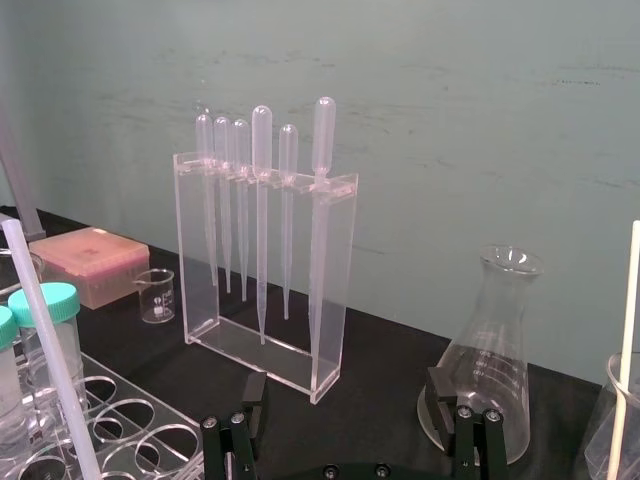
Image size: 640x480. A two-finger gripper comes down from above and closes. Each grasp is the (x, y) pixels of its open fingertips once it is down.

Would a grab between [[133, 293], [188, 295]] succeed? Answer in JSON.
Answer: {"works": true}

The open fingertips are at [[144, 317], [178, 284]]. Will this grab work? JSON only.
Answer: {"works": true}

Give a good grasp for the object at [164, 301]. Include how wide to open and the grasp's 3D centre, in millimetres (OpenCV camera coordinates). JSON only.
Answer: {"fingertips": [[136, 314], [174, 285]], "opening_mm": 69, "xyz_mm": [-187, 59, 439]}

